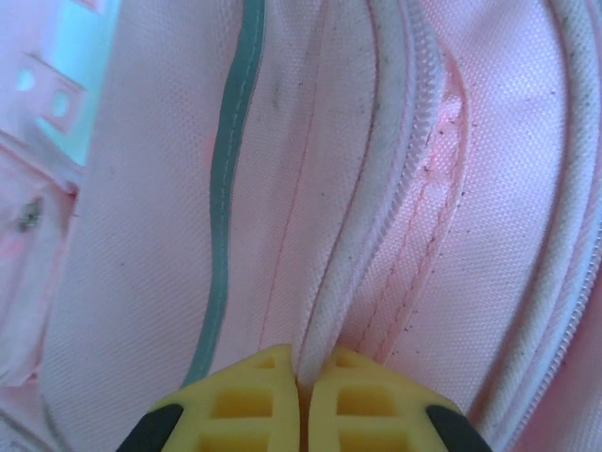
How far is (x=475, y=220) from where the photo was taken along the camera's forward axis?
0.296 ft

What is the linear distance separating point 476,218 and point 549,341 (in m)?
0.035

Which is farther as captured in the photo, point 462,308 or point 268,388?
point 462,308

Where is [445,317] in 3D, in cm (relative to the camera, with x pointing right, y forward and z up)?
(3.6, 9.2, -2.2)

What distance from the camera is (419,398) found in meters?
0.066

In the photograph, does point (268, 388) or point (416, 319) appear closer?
point (268, 388)

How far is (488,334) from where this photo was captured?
9.0 cm

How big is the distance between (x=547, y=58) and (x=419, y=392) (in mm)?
84

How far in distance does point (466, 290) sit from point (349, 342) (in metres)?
0.031

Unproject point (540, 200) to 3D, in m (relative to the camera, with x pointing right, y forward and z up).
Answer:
(0.058, 0.089, 0.007)

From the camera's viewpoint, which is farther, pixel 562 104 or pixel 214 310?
pixel 214 310

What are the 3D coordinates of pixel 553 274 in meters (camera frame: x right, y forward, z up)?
(0.061, 0.088, -0.011)

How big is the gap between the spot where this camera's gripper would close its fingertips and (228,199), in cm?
6.4

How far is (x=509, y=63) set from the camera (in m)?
0.090

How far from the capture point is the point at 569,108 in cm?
8.8

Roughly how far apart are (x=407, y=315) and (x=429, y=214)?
0.085 ft

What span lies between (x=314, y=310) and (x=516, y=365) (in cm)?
5.3

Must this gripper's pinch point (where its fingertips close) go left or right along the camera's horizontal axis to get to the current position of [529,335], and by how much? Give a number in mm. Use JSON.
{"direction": "right", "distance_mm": 54}

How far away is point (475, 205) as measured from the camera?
9.0 centimetres

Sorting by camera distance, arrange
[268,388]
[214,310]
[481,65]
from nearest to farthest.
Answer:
[268,388] → [481,65] → [214,310]

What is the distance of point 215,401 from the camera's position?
6.7 centimetres

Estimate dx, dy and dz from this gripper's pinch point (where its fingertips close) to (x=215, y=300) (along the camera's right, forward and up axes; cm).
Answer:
(-3.1, 4.0, 0.8)

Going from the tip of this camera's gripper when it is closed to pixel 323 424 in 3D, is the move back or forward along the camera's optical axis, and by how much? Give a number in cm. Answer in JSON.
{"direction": "back", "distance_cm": 3.5}

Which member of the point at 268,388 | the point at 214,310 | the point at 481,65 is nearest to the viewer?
the point at 268,388

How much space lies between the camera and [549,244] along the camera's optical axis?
0.290 ft

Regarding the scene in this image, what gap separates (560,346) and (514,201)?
0.124 feet

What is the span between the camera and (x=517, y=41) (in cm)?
9.0
